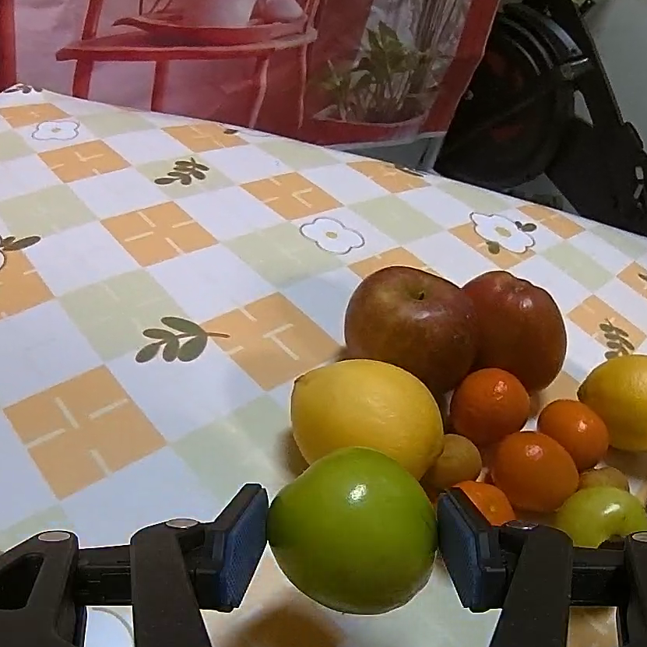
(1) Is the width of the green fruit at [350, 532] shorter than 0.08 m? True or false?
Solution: True.
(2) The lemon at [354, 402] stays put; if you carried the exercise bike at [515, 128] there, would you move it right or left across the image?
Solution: left
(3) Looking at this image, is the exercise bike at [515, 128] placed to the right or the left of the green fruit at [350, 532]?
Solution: right
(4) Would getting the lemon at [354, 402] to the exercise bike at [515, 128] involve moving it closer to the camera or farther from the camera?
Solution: farther
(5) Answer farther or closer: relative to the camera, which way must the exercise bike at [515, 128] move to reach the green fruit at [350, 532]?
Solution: closer
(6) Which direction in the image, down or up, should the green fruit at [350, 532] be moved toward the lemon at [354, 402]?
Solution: up
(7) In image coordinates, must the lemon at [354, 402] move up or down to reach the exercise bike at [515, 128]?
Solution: up
